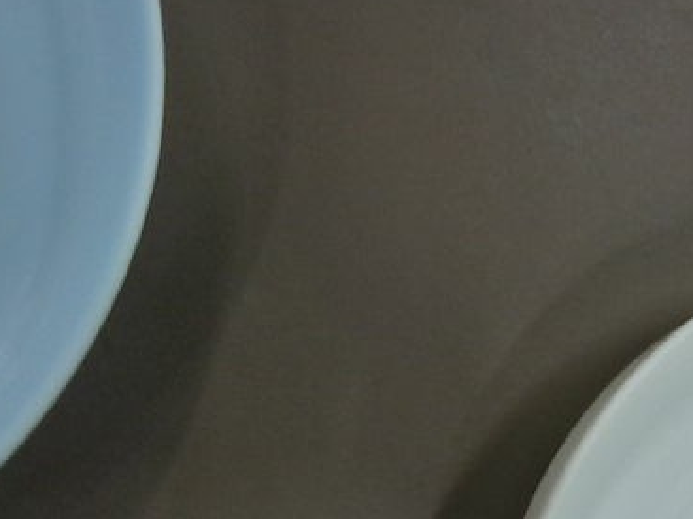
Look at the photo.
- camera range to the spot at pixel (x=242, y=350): 0.193 metres
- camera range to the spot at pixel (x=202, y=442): 0.190 metres
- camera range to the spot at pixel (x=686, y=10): 0.231 metres
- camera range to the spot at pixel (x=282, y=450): 0.194 metres
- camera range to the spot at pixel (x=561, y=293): 0.215 metres
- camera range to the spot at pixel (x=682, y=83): 0.229 metres
